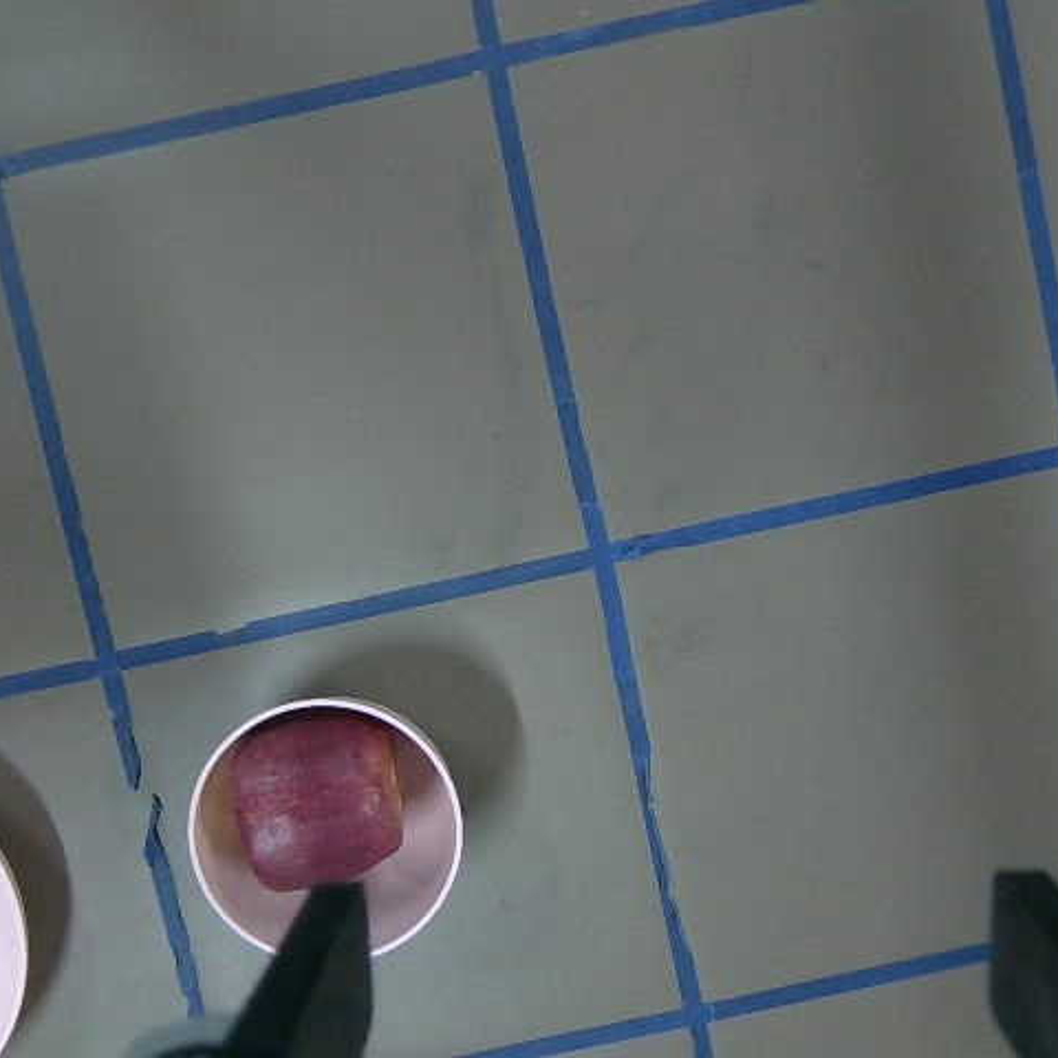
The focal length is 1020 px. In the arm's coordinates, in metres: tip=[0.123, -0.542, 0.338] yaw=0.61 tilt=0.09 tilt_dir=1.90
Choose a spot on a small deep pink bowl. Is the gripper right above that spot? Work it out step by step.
Small deep pink bowl: pixel (408, 887)
Going straight down, the gripper lands at: (612, 638)
Error right in the picture ≈ -0.098 m
Error up in the picture ≈ -0.113 m
Picture right, in the arm's axes = (cos(yaw), sin(yaw)) = (cos(0.61), sin(0.61)) = (0.820, 0.573)
Picture up, in the arm's axes = (-sin(yaw), cos(yaw)) = (-0.573, 0.820)
Move = error right × picture right + error up × picture up = -0.098 × (0.820, 0.573) + (-0.113) × (-0.573, 0.820) = (-0.016, -0.149) m
New position = tip + move = (0.123, -0.542) + (-0.016, -0.149) = (0.107, -0.691) m
Distance to move = √((-0.016)² + (-0.149)²) = 0.150 m
Lined up (within 0.02 m)? 0.150 ≥ 0.02, so no
